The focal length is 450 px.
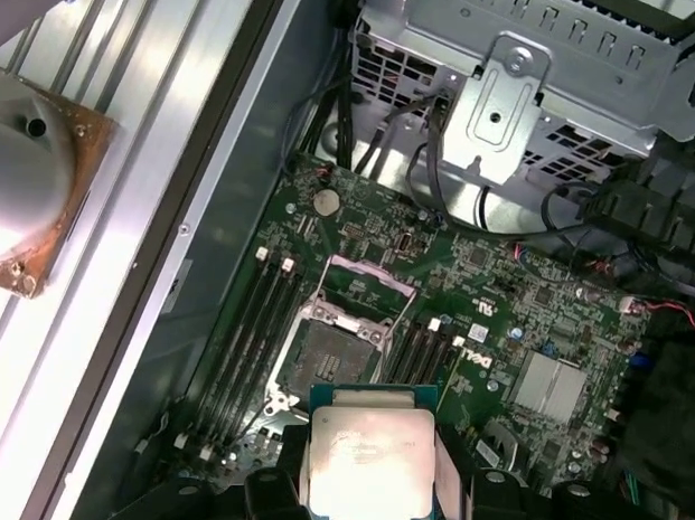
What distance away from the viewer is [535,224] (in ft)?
1.168

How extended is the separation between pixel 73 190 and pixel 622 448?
0.453m

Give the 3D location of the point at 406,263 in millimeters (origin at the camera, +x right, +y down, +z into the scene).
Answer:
(45, 3, 339)

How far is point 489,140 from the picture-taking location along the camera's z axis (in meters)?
0.260

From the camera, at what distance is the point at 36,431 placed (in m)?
0.349

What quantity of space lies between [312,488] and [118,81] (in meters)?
0.357

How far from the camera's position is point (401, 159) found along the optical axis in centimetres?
35.7

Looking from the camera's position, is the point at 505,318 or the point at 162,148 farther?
the point at 162,148

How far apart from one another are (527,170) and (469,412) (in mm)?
196

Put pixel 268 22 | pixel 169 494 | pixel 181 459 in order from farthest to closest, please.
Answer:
pixel 181 459 > pixel 268 22 > pixel 169 494

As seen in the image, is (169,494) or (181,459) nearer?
(169,494)

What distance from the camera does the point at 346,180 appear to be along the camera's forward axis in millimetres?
341

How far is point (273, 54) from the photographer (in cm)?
19.1

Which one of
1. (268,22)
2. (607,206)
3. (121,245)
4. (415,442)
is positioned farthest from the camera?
(121,245)

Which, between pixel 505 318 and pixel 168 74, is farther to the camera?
pixel 168 74

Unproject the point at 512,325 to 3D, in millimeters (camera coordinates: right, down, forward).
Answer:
(126, 50, 338)

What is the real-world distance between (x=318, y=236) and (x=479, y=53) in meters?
0.164

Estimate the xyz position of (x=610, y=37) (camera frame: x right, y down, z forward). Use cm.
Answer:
(15.7, -13.3, 26.4)

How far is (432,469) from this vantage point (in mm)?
149

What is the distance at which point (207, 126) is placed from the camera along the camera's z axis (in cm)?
18.8

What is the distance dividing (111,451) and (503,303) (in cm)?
27.6

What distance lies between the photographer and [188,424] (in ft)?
1.070

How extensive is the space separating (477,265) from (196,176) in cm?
22.7
